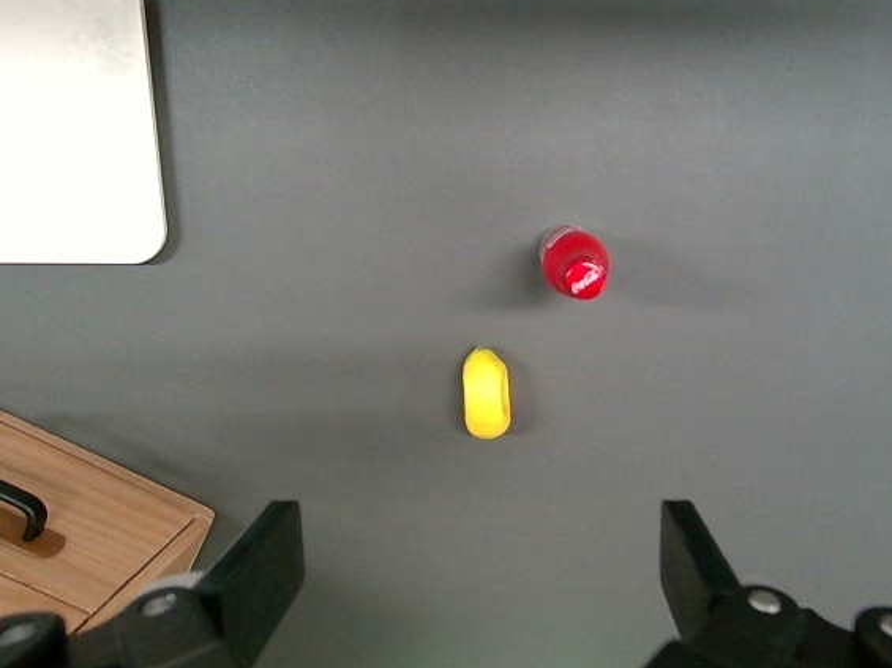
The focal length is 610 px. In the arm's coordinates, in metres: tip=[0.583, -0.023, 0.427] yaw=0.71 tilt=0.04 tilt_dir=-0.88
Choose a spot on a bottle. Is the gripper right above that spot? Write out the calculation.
Bottle: pixel (573, 256)
Where the gripper would land: (504, 281)
Offset right in the image: about 0.052 m
Offset up in the image: about 0.038 m
Image right, in the arm's axes = (cos(yaw), sin(yaw)) = (cos(0.71), sin(0.71)) = (0.758, 0.652)
Image up, in the arm's axes = (-sin(yaw), cos(yaw)) = (-0.652, 0.758)
Move = offset right * image right + offset up * image up = 0.052 * (0.758, 0.652) + 0.038 * (-0.652, 0.758) = (0.015, 0.063) m
Target = tip + move = (0.583, -0.023) + (0.015, 0.063) = (0.598, 0.040) m
Distance to move = sqrt(0.015^2 + 0.063^2) = 0.065 m
Lined up (within 0.02 m)? 0.065 >= 0.02, so no
